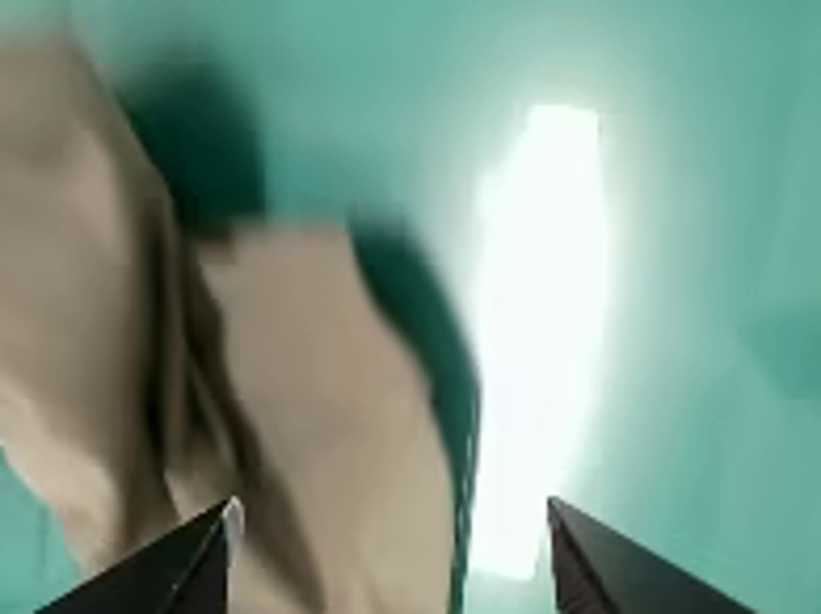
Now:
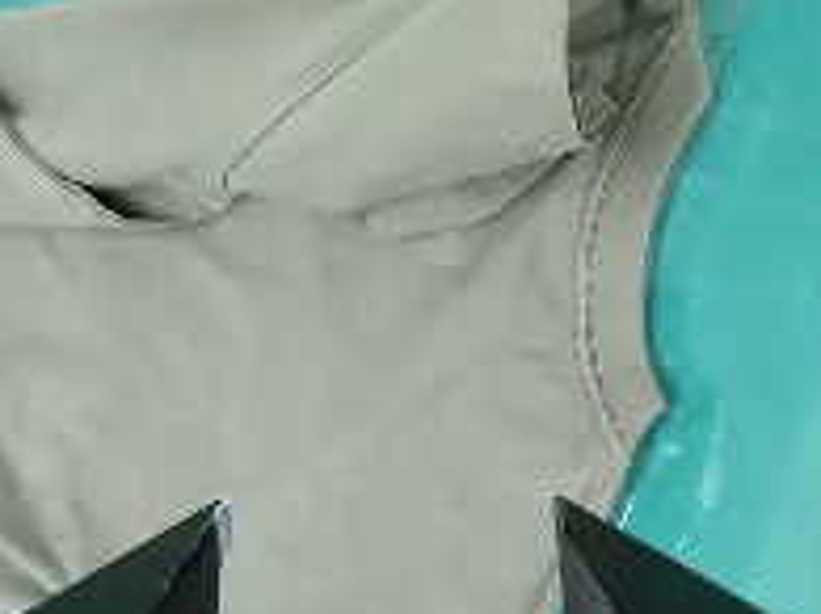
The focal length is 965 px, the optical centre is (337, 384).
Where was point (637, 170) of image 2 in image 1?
out of view
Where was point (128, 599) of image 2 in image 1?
on the gripper
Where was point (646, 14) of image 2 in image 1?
out of view
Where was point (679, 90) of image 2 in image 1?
out of view
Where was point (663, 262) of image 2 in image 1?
out of view
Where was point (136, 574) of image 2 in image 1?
on the gripper
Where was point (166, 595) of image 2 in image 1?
on the gripper
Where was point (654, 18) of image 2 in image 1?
out of view
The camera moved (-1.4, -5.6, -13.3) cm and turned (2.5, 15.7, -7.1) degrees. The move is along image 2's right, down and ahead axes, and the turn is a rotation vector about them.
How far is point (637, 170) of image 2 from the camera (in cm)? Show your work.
Same point in image 1: out of view, so can't triangulate
Depth: about 37.4 cm
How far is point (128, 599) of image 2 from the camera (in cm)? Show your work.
Same point in image 1: it moves with the camera, so can't triangulate
Depth: about 12.7 cm
